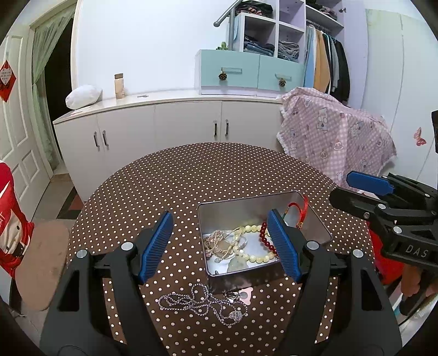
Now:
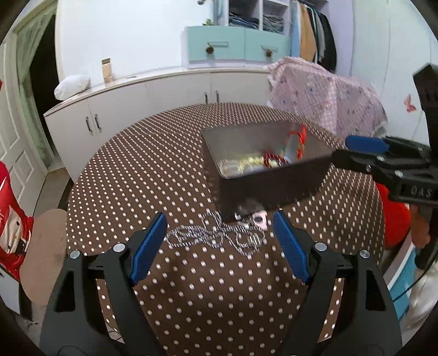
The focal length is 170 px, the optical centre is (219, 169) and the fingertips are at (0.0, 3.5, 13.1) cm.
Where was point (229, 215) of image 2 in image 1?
[217, 288]
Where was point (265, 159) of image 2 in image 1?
[262, 229]
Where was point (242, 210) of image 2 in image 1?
[230, 285]
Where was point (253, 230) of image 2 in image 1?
[237, 304]
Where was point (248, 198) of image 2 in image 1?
[236, 275]
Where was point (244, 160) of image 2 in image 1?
[240, 228]
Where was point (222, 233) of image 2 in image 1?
[208, 304]
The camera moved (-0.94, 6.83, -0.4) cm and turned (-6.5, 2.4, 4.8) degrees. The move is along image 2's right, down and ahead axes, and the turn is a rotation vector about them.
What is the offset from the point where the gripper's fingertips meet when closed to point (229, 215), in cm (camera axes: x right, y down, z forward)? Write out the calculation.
Match in image 1: (217, 288)
Lens distortion: too large to triangulate
Estimated depth ≈ 16.6 cm
Right of the camera = (x - centre x) × depth / focal length = (229 - 219) × 16.6 / 170 = 1.0 cm
Down from the camera = (y - centre y) × depth / focal length = (215 - 169) × 16.6 / 170 = 4.5 cm
Offset = (right, down, depth) - fingertips = (1.0, 4.5, 16.6) - (0.0, 3.5, 13.1) = (1.0, 1.0, 3.5) cm
Would the fingertips close on that exact spot? no
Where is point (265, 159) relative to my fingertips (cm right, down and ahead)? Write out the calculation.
Match in image 1: (262, 229)
Lens distortion: too large to triangulate
Estimated depth ≈ 23.7 cm
Right of the camera ≈ 6.6 cm
Down from the camera ≈ -1.5 cm
Offset = (right, down, depth) - fingertips = (6.6, -1.5, 23.7) - (0.0, 3.5, 13.1) = (6.6, -5.0, 10.6) cm
Would the fingertips close on that exact spot? no
